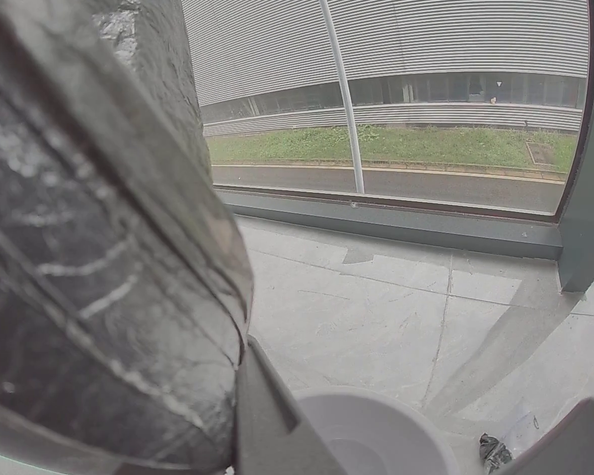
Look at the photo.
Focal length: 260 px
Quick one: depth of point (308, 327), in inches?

About 21.7 inches

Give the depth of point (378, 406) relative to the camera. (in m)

About 0.238 meters

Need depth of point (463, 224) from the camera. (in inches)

About 22.4 inches

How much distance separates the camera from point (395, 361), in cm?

About 46.2 centimeters

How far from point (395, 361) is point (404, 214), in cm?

About 33.3 centimeters

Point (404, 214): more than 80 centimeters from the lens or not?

No

